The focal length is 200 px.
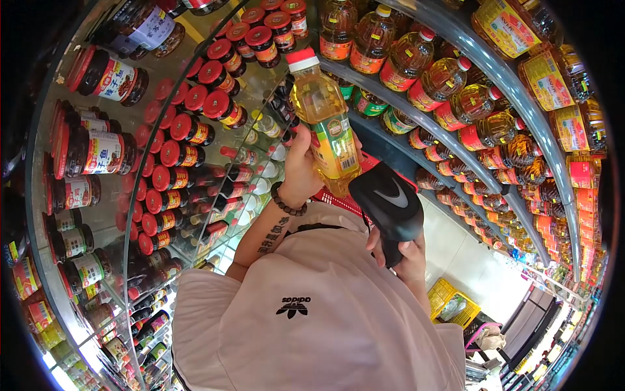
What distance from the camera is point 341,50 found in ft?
1.560

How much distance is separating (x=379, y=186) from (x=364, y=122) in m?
0.858

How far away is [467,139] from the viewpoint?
0.496 m

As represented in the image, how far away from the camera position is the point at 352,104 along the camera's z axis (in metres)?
0.901

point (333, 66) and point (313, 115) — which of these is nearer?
point (313, 115)

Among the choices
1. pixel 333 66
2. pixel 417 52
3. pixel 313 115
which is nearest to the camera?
pixel 313 115

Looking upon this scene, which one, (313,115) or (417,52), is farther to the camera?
(417,52)

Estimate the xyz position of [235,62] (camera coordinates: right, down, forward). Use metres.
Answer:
(-0.200, -0.380, 0.415)

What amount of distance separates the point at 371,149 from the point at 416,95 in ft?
3.216

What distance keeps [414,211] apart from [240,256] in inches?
13.71

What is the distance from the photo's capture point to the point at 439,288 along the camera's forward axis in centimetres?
158.0

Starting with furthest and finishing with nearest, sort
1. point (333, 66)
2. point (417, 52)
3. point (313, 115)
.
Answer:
point (333, 66) → point (417, 52) → point (313, 115)

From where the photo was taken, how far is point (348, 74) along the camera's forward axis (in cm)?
58.3

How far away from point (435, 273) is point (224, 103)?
2.217m

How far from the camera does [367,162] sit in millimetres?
961

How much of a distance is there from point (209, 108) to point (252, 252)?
327 mm

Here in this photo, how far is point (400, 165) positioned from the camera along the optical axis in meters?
1.393

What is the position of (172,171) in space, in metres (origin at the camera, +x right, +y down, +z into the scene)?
(-0.347, -0.081, 0.413)

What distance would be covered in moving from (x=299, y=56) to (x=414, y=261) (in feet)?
0.975

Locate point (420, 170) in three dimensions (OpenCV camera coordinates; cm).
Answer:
(76.6, -22.4, 121.7)

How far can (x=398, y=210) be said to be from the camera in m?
0.210

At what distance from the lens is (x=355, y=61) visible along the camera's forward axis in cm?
49.0
